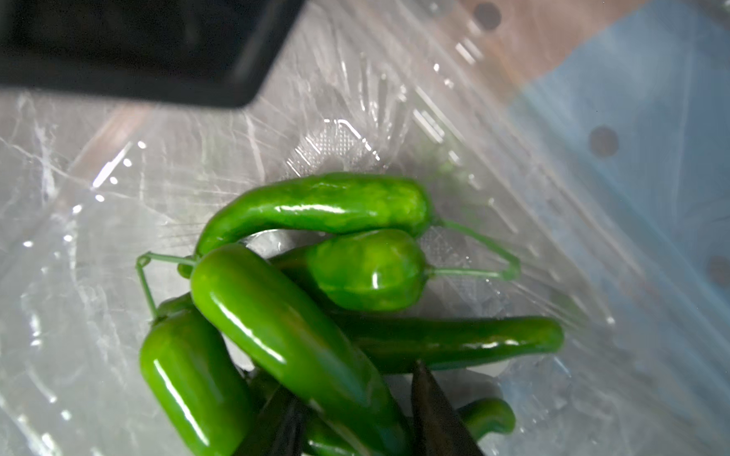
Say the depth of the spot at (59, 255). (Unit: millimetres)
Roughly 130 mm.
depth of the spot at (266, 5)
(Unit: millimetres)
Roughly 108 mm.
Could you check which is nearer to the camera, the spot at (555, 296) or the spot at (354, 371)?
The spot at (354, 371).
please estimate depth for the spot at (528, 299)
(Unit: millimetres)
Roughly 111 mm.
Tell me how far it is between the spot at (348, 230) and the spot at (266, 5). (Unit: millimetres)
Roughly 91 mm.
